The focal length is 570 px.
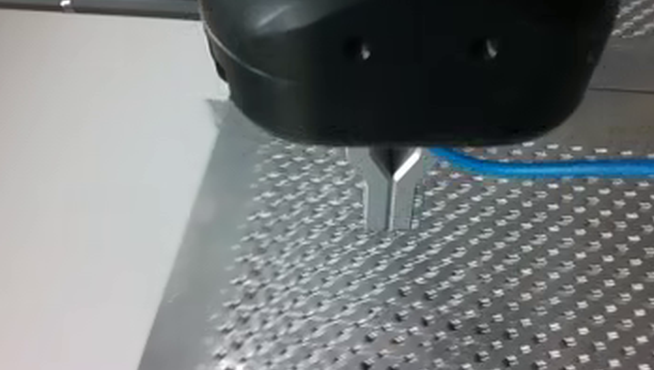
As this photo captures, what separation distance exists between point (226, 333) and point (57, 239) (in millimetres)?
191

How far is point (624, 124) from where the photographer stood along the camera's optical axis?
492 millimetres

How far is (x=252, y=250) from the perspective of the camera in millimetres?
478

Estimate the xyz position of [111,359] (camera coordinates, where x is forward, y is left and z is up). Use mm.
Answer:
(453, 168, -137)

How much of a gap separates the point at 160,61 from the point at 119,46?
61 mm

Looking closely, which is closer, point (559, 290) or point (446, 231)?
point (559, 290)

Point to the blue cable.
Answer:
(600, 169)

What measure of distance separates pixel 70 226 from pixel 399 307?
30.6 cm

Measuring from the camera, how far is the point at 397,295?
0.442 metres

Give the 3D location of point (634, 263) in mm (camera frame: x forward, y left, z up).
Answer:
(432, -236, -61)

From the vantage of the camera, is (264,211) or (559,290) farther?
(264,211)

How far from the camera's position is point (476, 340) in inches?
16.39

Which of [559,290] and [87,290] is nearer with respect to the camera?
[559,290]

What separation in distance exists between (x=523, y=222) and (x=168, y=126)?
34.8 cm

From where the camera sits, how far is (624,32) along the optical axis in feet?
1.781

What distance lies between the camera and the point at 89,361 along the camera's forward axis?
456 mm

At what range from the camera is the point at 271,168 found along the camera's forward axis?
1.699 ft

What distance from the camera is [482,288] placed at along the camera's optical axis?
17.14 inches
